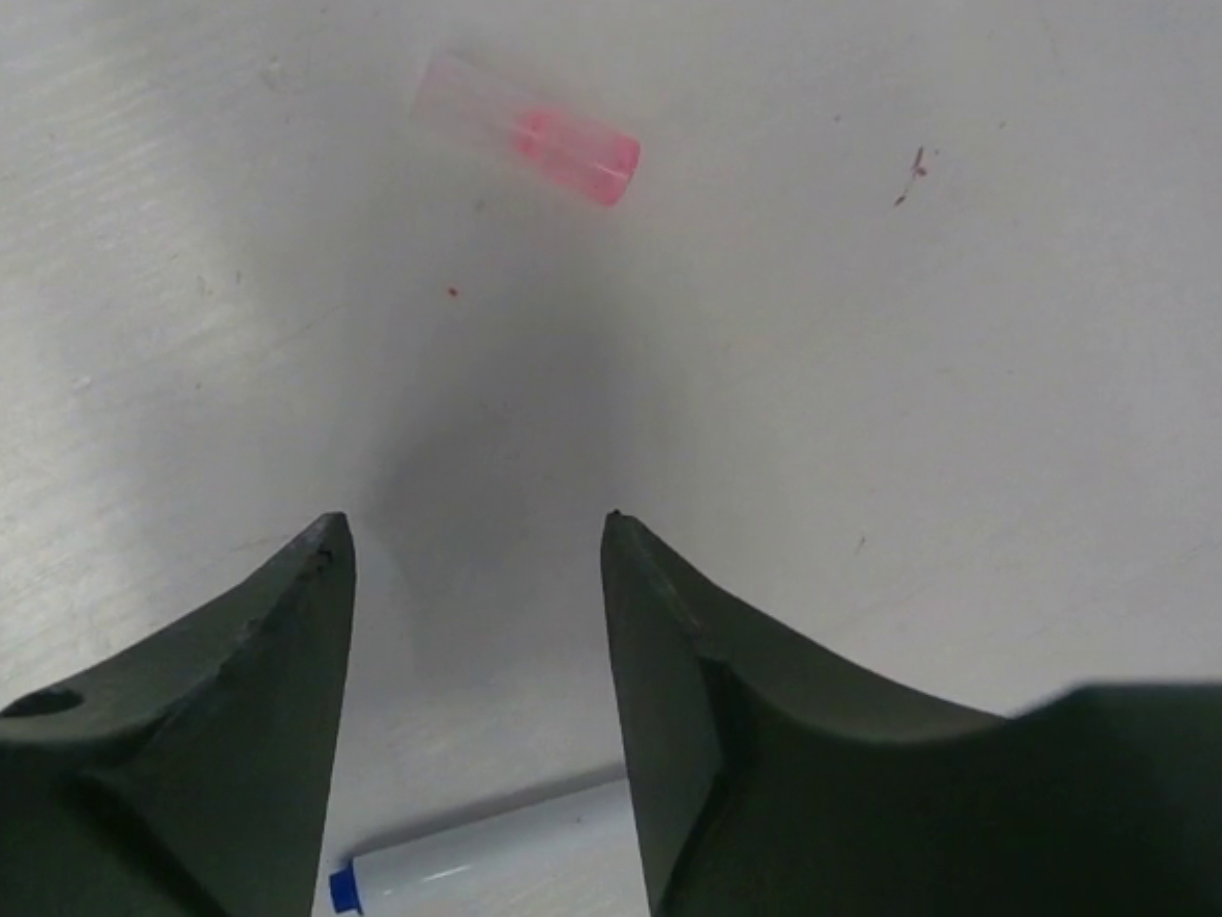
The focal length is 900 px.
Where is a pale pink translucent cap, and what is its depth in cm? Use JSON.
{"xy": [470, 105], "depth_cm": 15.6}
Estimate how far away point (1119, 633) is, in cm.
19.1
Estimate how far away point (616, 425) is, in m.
0.167
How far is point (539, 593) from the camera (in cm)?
16.8
